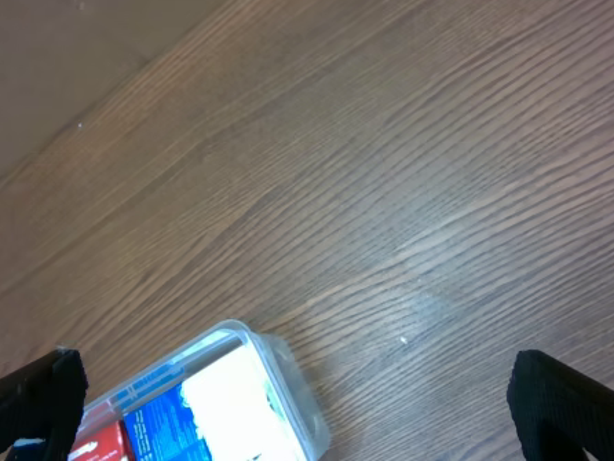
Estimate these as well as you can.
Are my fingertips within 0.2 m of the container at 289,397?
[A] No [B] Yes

[A] No

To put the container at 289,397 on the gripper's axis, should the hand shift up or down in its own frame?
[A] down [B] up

[A] down

